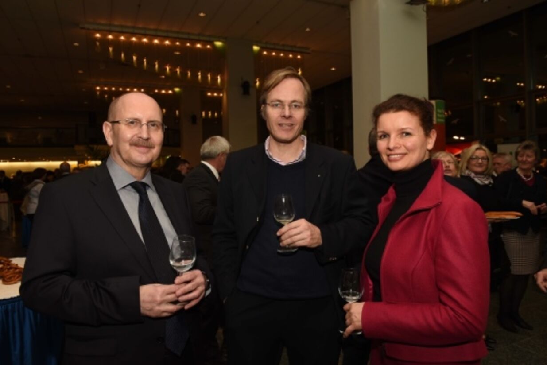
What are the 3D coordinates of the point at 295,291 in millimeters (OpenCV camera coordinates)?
(96, 485, 1767)

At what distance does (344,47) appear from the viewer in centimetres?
1100

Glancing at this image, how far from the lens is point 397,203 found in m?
1.62

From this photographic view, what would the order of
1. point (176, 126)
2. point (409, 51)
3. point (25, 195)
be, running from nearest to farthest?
point (409, 51)
point (25, 195)
point (176, 126)

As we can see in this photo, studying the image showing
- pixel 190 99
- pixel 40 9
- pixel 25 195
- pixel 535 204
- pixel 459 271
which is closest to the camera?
pixel 459 271

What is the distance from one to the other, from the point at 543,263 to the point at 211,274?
190 cm

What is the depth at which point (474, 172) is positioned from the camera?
4.00 metres

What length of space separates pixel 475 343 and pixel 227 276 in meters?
1.05

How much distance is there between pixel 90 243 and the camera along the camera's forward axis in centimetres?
144

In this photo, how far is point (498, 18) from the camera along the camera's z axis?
9265mm

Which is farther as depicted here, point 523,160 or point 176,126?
point 176,126

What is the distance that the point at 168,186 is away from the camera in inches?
73.6

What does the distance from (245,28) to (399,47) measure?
178 inches

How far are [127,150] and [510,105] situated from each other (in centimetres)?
1017

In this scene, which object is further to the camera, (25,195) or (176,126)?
(176,126)

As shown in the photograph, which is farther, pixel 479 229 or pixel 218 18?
pixel 218 18

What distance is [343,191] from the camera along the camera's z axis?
190cm

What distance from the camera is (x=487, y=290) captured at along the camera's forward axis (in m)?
1.34

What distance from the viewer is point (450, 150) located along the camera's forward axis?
36.8ft

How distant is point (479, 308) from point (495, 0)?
8.78m

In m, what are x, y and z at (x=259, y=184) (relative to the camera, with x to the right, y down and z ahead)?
(-0.06, 0.01, 1.86)

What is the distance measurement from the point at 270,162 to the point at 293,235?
48 cm

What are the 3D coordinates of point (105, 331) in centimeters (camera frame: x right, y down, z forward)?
(-62, 55, 145)
